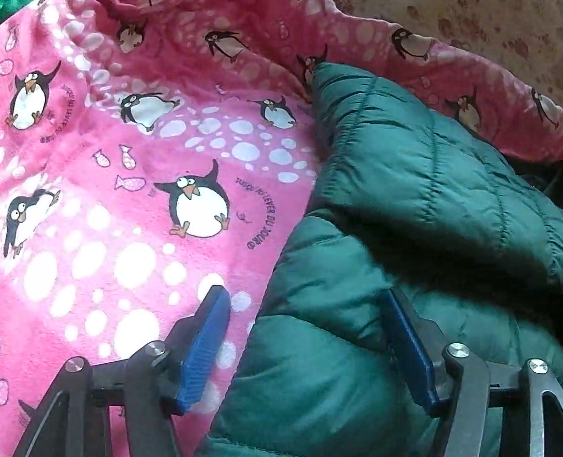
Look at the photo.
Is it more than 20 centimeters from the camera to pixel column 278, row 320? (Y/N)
N
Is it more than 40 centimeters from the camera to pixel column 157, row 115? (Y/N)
N
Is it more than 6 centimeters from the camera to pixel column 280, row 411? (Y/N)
Y
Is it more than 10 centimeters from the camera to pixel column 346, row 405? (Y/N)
N
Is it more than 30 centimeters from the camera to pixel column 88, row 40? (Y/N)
N
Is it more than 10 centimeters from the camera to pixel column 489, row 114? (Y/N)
Y
